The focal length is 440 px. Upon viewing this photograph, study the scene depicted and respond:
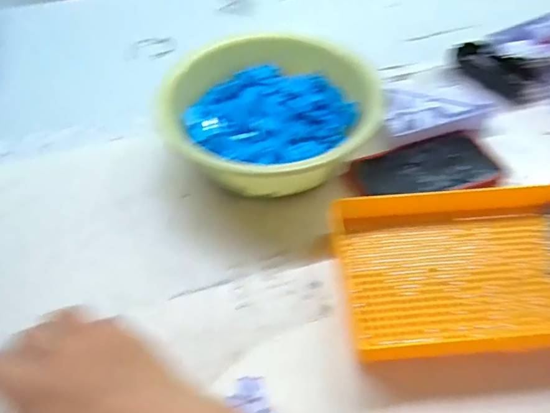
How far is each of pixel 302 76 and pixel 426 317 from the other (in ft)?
1.048

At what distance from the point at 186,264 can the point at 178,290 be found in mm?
31

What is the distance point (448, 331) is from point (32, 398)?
0.298m

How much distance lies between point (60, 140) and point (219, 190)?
0.764 feet

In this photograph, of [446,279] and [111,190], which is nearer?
[446,279]

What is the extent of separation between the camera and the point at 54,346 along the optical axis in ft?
0.821

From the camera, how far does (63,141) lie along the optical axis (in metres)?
0.545

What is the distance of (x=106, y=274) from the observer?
1.417 ft

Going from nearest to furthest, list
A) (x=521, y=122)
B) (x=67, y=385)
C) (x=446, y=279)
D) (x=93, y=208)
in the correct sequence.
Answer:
(x=67, y=385) < (x=446, y=279) < (x=93, y=208) < (x=521, y=122)

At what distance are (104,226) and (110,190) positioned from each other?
49 mm

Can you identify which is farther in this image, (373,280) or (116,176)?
(116,176)

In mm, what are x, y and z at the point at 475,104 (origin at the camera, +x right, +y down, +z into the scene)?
(244, -125, 537)

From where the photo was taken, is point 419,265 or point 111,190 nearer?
point 419,265

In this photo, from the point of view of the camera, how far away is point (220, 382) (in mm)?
345

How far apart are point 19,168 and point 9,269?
5.49 inches

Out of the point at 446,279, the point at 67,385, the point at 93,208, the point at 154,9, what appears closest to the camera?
the point at 67,385

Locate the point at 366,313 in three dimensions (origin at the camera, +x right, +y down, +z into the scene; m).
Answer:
(0.078, 0.091, 0.377)

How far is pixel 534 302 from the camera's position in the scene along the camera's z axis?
37.7 centimetres

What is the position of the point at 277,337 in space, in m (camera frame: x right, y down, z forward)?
(0.002, 0.113, 0.380)

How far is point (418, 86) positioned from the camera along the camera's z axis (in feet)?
1.922

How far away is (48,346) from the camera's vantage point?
0.250 meters

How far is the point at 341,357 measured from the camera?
1.189ft

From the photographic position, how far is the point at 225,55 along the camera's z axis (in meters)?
0.509
